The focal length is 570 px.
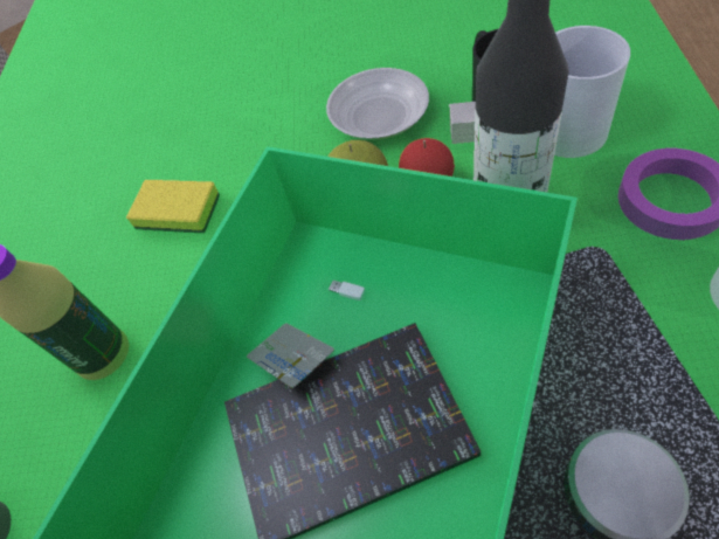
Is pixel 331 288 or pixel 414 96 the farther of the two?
pixel 414 96

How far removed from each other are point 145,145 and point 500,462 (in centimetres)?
61.6

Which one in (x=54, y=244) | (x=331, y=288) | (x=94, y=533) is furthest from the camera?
(x=54, y=244)

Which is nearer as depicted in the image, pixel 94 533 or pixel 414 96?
pixel 94 533

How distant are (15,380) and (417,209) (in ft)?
1.523

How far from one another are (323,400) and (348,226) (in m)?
0.203

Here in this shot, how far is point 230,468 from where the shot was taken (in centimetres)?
52.3

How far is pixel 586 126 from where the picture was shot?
629mm

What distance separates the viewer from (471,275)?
59.7cm

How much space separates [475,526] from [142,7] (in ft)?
3.208

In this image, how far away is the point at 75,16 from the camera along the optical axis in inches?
40.10

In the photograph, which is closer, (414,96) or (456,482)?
(456,482)

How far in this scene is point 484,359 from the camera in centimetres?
54.4

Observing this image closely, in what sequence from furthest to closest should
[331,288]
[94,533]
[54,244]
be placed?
[54,244] > [331,288] > [94,533]

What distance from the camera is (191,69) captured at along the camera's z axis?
0.878 meters

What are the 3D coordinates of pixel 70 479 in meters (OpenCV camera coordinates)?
(-0.210, 0.153, 0.416)

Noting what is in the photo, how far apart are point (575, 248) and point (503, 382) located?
0.565 feet

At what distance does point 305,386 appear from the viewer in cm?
54.1

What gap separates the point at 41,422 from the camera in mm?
581

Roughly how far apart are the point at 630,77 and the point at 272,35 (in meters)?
0.521

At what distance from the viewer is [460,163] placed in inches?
27.16

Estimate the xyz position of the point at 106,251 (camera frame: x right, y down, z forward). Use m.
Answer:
(-0.307, -0.021, 0.696)

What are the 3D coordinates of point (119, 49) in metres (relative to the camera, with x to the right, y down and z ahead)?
(-0.393, -0.361, 0.938)
